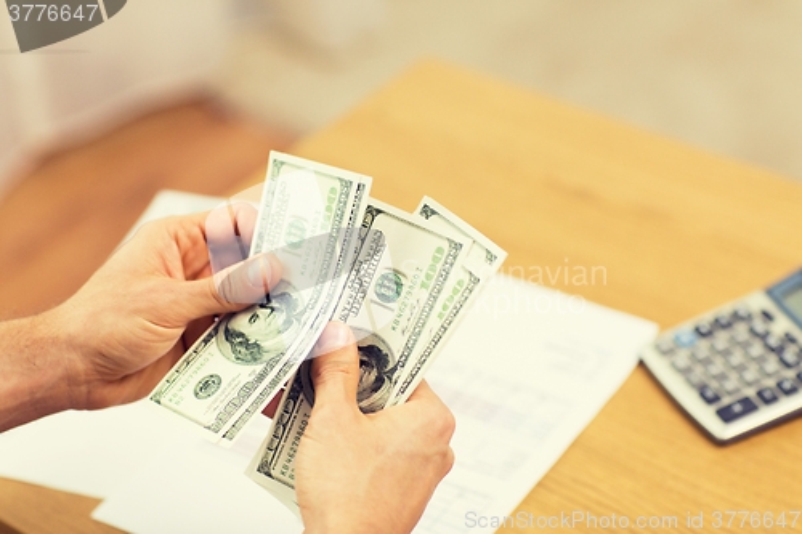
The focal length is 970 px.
**For this image, determine the depth of the point at (555, 178). I need it in centimeters.**
73.6 centimetres.

**Quick sanity check: the paper document at (522, 393) more than 30 centimetres out from the camera? (yes/no)**
Yes.

**I'd like to know which is nearer the camera: the point at (589, 275) or the hundred dollar bill at (376, 326).**
The hundred dollar bill at (376, 326).

**How far is the point at (368, 374) from me, looking through this camera (centimeters)?**
52.4 centimetres.

**Can you measure the hundred dollar bill at (376, 326) to the paper document at (522, 393) (centimeters)?**
12.3 centimetres.

